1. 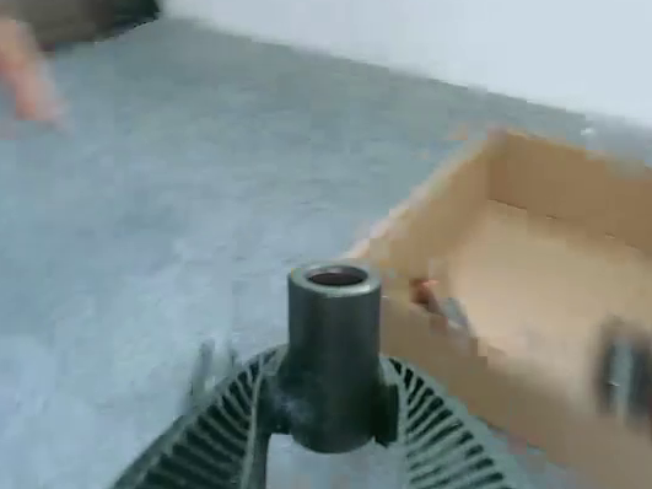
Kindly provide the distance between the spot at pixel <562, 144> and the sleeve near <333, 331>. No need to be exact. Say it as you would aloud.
Two hundred forty-nine millimetres.

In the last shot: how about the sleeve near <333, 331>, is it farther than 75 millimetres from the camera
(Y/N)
Y.

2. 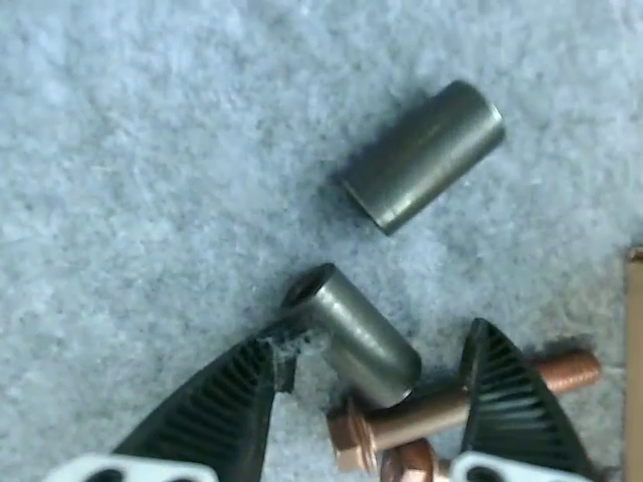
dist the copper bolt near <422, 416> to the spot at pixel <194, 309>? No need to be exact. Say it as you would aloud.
Sixty-three millimetres.

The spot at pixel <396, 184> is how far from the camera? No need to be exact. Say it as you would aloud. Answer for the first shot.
Three hundred eighty-five millimetres.

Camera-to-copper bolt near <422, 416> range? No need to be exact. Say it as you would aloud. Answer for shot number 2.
One hundred fourteen millimetres.

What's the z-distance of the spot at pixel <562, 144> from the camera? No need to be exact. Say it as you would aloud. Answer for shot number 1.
Three hundred two millimetres.

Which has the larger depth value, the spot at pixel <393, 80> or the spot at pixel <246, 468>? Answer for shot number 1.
The spot at pixel <393, 80>.

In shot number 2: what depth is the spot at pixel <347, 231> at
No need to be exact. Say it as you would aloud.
One hundred ten millimetres.

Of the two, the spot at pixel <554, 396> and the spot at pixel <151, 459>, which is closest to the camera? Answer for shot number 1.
The spot at pixel <151, 459>.

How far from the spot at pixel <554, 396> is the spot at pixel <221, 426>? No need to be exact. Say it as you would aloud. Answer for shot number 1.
One hundred thirty-five millimetres.

